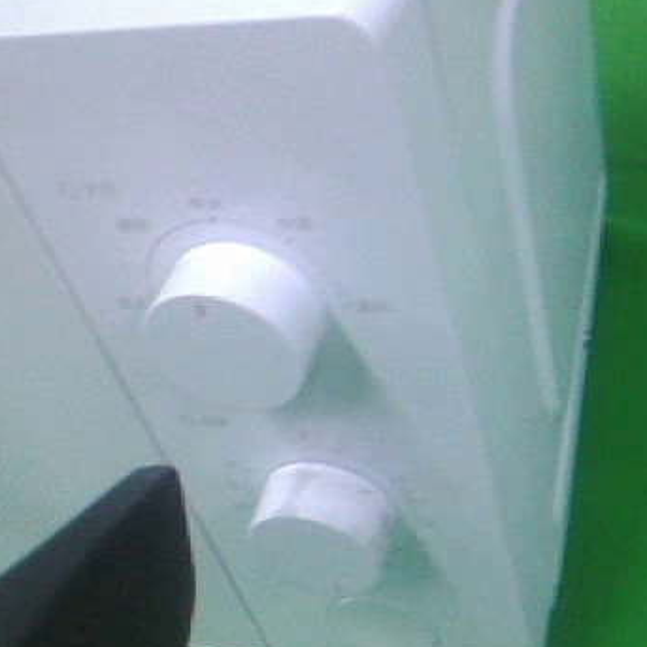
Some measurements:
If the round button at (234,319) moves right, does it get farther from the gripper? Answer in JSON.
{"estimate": false}
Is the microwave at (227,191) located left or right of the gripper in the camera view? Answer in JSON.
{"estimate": "left"}
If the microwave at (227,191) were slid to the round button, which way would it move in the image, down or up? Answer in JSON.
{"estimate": "down"}
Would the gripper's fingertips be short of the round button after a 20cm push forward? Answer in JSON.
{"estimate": false}
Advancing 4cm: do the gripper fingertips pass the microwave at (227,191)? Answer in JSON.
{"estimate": false}
